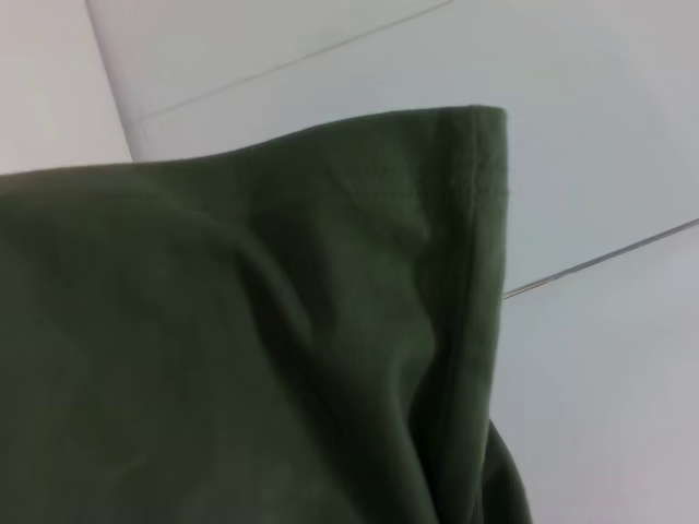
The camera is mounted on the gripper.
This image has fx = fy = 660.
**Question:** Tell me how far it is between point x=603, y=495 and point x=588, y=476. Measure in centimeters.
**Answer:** approximately 2.2cm

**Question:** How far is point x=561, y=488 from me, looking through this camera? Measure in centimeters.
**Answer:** approximately 67.1cm

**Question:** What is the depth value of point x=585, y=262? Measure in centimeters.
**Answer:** approximately 72.1cm

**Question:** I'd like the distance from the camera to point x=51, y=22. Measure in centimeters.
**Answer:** approximately 68.1cm

